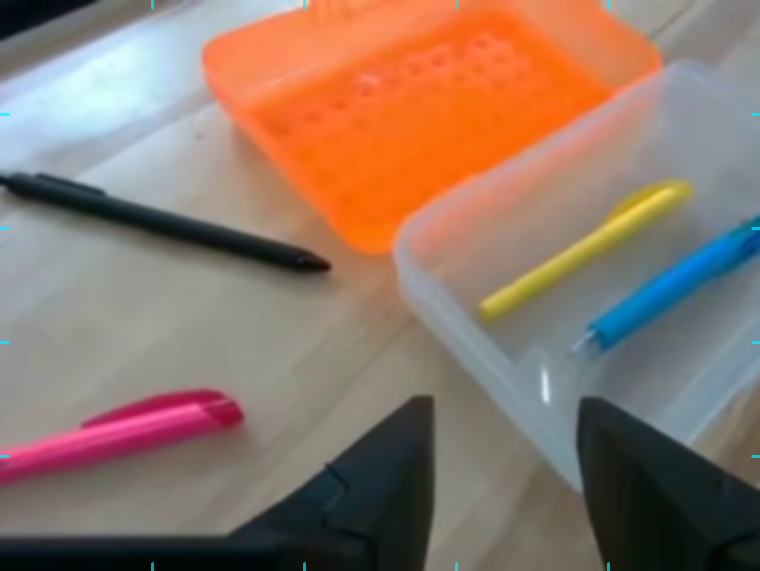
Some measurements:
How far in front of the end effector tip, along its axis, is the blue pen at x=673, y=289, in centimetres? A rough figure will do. Approximately 16 cm.
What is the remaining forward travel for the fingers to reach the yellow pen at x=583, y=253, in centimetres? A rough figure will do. Approx. 17 cm.
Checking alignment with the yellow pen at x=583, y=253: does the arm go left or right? My answer: right.
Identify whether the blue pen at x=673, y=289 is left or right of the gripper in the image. Right, that's it.
